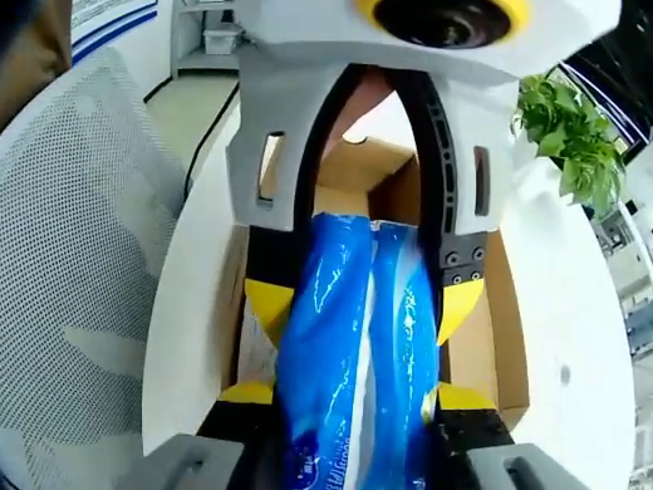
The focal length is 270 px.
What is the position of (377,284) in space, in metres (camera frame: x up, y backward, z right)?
(-0.015, -0.095, 0.019)

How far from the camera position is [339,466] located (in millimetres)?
60

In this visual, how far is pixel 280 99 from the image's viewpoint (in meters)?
0.073

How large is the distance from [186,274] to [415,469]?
0.254 m

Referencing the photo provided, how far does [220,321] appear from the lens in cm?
22.8

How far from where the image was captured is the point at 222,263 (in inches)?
10.18

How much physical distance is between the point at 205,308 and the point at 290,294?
6.73 inches

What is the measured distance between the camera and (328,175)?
0.325 metres

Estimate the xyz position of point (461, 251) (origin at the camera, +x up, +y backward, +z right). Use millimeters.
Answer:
(-2, -91, 51)

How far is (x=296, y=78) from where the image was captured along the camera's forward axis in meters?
0.069

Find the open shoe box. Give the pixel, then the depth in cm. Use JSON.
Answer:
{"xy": [500, 334], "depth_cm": 25.1}

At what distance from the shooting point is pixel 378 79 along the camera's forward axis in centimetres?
8.8

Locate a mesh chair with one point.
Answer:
[55,273]

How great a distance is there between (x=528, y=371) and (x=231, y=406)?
301 millimetres

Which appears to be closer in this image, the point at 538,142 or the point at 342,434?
the point at 342,434

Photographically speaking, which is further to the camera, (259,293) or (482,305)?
(482,305)

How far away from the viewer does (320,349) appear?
82mm

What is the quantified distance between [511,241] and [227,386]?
1.602ft
